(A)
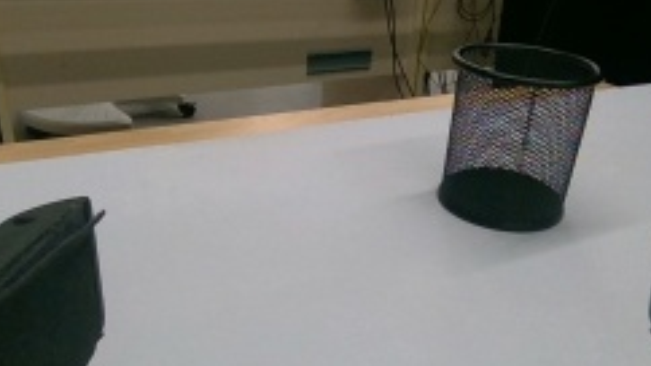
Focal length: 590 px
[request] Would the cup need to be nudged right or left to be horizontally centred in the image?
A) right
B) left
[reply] B
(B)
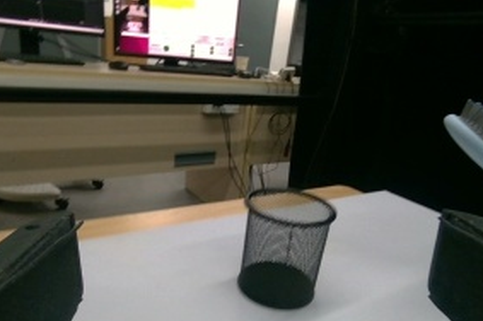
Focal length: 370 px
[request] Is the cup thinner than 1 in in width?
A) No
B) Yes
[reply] A
